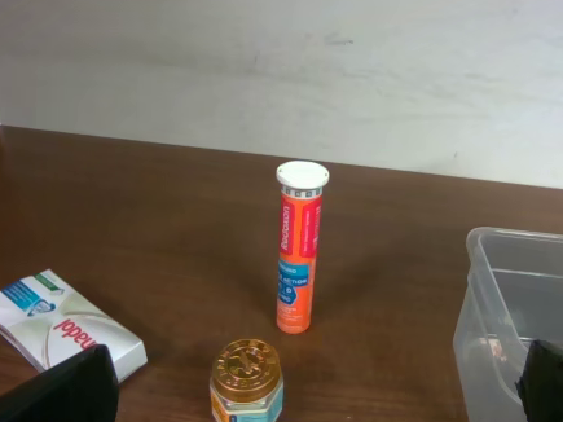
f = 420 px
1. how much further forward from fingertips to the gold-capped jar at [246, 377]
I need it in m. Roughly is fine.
Roughly 0.10 m.
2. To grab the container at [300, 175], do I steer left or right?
For the container at [300, 175], it's left.
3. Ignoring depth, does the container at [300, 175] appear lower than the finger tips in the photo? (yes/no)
No.
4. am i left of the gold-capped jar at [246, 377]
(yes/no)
No.
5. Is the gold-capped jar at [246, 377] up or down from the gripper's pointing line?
Move the gripper down.
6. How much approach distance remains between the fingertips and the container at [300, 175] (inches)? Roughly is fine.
The container at [300, 175] is 7 in ahead.
